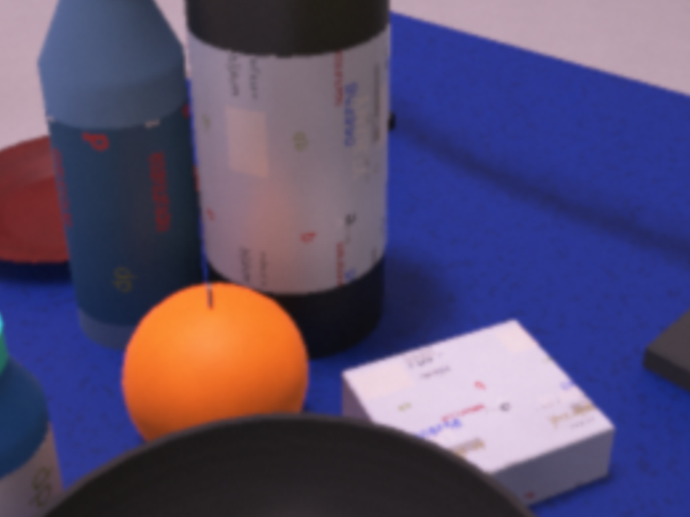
Question: How far into the scene is point 112,425, counting from the camera?
Answer: ~0.439m

Question: Quick one: point 285,287 or point 11,216, which is farther out from the camera?
Answer: point 11,216

Question: Depth check: which is nearer the camera, point 181,412 or point 19,78?
Answer: point 181,412

Question: Compute the depth of the box at 489,409 in camera coordinates.
Answer: ~0.407m

Question: what depth is point 115,91 at
Answer: ~0.401m

Question: Find the distance between point 115,38 and the camera.
Answer: ~0.396m

